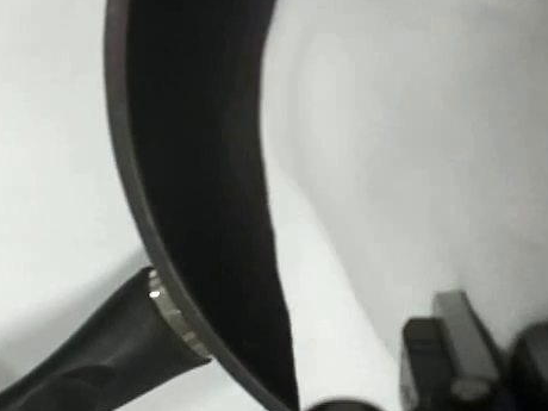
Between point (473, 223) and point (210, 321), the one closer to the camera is point (473, 223).
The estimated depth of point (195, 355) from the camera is 319 millimeters.
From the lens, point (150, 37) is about 273 millimeters away.
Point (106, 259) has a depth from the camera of 361 millimeters.
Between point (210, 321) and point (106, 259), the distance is 75 millimeters.
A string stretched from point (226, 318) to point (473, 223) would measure 160 millimeters.
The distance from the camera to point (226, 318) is 312 millimeters.
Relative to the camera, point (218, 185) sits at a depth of 317 millimeters.
